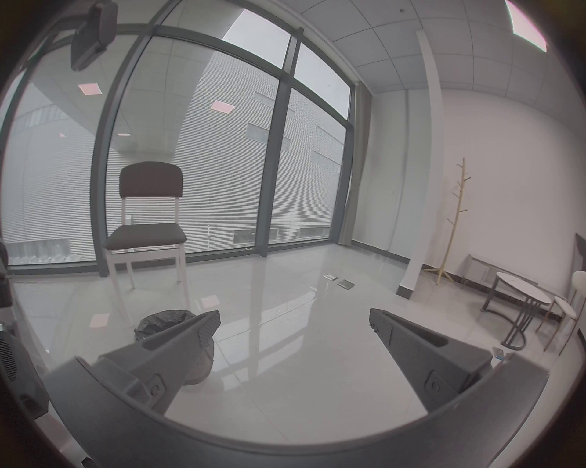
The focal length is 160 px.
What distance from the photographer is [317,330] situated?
791mm

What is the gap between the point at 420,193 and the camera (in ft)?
6.345

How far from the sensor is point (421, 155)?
72.46 inches

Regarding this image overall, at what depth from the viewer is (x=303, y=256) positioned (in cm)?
190.6

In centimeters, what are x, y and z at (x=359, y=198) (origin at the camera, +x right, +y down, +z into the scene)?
(117.0, -61.6, 261.0)

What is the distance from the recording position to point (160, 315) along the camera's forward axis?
404mm

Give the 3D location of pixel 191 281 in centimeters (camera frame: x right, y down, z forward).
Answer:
(-74.2, 34.7, 101.0)

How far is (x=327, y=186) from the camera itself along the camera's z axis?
7.795 ft

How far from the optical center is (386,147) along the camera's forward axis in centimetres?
219.0

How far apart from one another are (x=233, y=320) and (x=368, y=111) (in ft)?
11.270

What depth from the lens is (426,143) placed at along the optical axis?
5.706ft

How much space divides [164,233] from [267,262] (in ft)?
3.450

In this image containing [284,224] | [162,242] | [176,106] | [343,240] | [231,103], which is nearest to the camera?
[162,242]

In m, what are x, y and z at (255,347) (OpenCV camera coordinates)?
(-0.172, 0.526, 0.628)

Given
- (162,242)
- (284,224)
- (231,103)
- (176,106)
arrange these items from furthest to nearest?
(284,224) → (231,103) → (176,106) → (162,242)

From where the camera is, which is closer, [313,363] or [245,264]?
[313,363]

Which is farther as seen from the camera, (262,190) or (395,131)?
(395,131)

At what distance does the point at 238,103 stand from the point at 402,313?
7.561 ft

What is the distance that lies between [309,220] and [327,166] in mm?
871

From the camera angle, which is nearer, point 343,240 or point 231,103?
point 231,103

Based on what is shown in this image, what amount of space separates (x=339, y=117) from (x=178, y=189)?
2.480 metres

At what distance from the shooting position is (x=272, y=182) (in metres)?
1.532

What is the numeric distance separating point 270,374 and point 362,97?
11.478 feet
